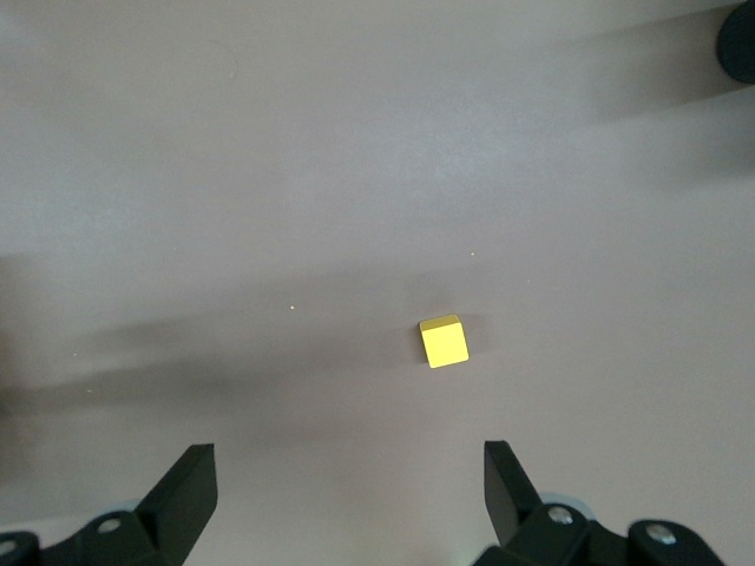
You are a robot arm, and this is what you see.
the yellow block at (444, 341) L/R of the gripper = right
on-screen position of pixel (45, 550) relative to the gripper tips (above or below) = below
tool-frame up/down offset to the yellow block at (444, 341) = down by 0.055 metres
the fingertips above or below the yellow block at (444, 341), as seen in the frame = below
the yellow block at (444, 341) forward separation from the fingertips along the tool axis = 0.389 metres
